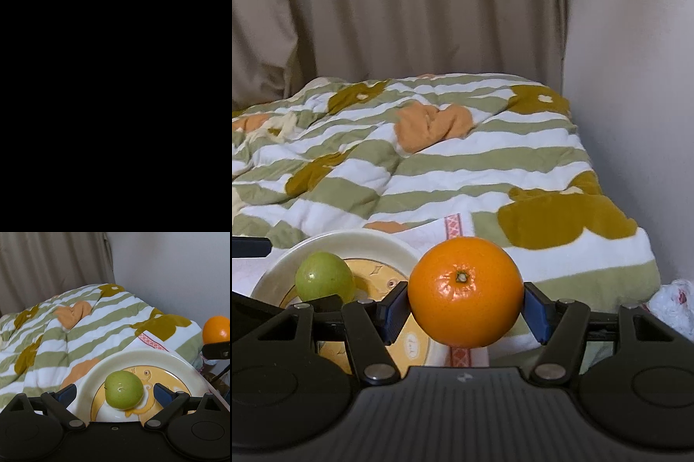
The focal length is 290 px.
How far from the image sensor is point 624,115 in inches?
26.75

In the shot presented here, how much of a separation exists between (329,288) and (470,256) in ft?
0.522

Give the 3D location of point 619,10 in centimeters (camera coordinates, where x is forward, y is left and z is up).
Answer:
(52.9, -42.5, 58.9)

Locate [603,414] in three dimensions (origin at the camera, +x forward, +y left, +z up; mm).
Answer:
(42, -26, -35)

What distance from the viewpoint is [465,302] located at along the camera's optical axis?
11.3 centimetres

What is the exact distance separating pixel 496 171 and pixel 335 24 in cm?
98.6

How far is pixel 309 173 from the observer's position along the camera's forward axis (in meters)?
0.650

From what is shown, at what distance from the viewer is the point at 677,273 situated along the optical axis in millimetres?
537

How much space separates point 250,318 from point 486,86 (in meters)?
0.998

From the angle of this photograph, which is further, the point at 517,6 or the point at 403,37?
the point at 403,37

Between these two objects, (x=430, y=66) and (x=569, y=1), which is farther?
(x=430, y=66)

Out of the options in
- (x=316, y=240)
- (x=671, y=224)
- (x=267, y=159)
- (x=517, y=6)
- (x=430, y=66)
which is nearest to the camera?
(x=316, y=240)

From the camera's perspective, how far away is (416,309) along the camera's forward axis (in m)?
0.122

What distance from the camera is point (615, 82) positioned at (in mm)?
677

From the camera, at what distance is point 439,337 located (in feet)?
0.393

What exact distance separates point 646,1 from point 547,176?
523 mm

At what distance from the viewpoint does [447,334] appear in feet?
0.382

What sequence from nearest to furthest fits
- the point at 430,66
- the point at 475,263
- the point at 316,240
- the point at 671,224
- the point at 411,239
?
1. the point at 475,263
2. the point at 316,240
3. the point at 411,239
4. the point at 671,224
5. the point at 430,66

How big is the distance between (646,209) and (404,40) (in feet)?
3.663

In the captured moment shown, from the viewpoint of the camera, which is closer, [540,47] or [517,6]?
[517,6]

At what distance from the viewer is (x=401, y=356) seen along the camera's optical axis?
222 millimetres

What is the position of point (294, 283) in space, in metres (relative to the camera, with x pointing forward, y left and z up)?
(0.262, 0.175, -0.056)

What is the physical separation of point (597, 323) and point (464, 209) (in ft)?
1.419
